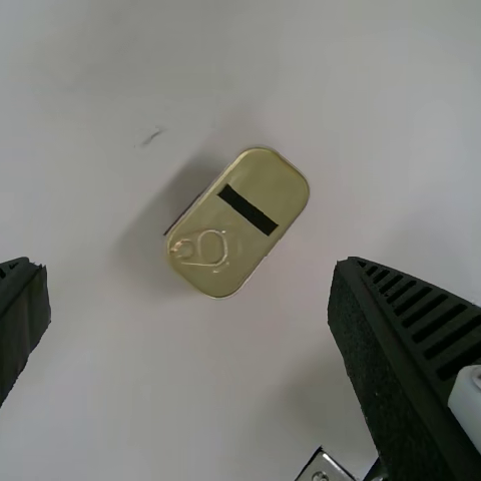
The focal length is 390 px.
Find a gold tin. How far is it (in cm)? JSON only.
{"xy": [233, 224], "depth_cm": 23.7}
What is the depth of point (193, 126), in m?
0.304
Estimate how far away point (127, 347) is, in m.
0.276
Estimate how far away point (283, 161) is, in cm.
24.6
